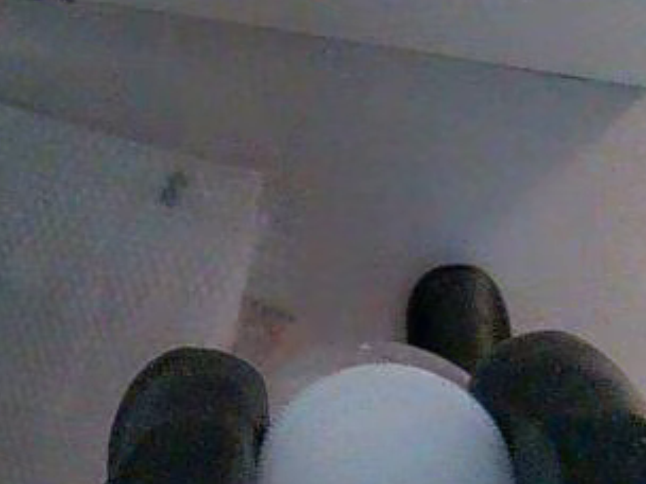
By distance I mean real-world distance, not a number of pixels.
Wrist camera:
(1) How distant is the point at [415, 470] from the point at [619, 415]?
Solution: Approximately 0.021 meters.
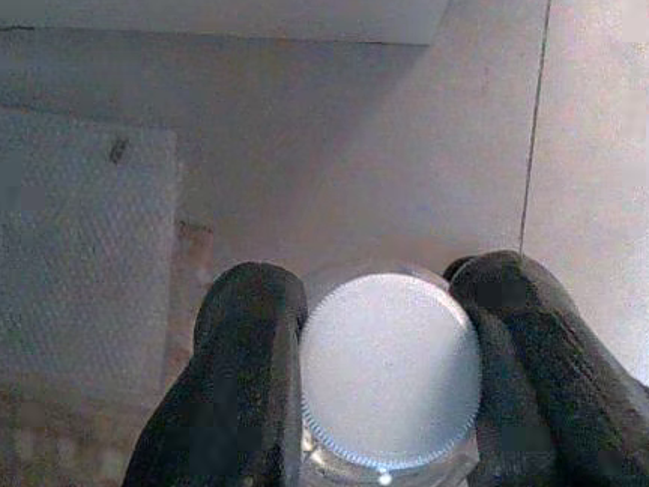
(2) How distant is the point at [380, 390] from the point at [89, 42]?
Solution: Approximately 0.627 meters.
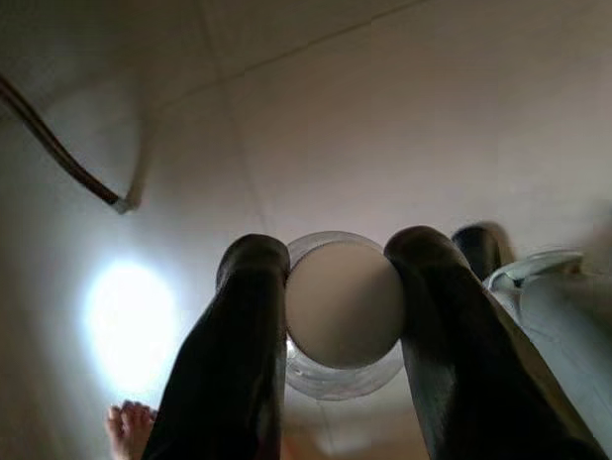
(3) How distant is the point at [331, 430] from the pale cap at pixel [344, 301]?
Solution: Approximately 0.678 meters.
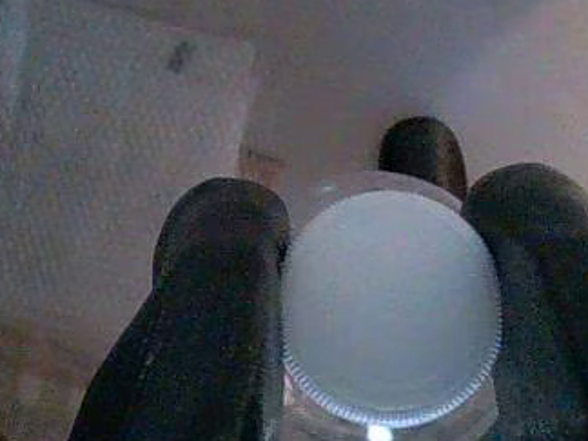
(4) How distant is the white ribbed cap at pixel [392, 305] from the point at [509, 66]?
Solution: Approximately 0.545 meters.
